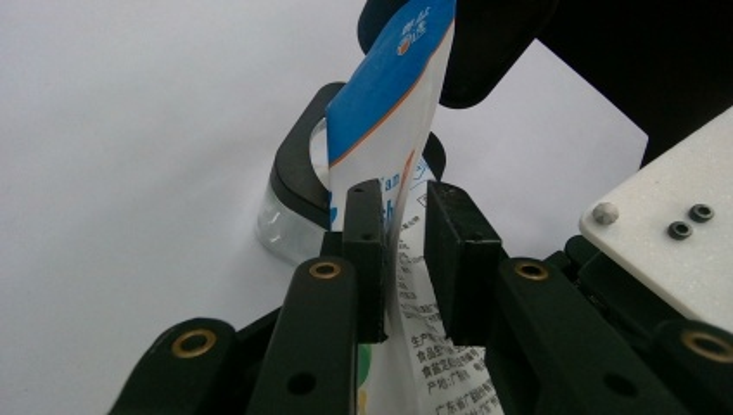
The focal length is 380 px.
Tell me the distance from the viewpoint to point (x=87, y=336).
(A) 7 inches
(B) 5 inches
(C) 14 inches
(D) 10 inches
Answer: (A) 7 inches
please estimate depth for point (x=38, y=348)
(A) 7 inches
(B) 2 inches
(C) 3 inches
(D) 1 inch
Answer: (A) 7 inches
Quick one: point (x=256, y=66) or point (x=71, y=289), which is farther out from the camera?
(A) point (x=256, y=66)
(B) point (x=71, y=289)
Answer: (A) point (x=256, y=66)
